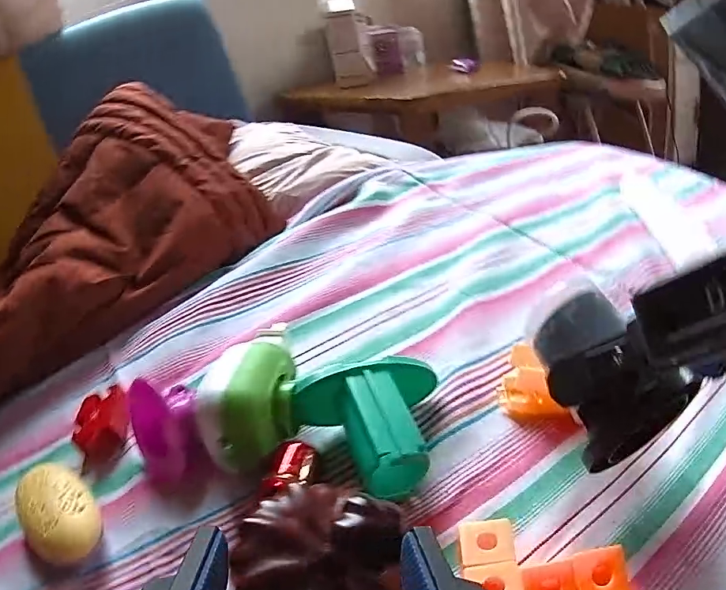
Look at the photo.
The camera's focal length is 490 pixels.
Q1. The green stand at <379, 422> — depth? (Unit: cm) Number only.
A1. 19

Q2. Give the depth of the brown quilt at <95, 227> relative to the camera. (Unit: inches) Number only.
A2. 15

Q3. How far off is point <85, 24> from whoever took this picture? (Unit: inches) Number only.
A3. 28

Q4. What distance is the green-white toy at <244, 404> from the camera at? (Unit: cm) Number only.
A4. 20

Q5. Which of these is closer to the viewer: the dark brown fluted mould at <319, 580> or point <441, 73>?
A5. dark brown fluted mould at <319, 580>

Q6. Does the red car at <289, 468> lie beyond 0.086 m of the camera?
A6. Yes

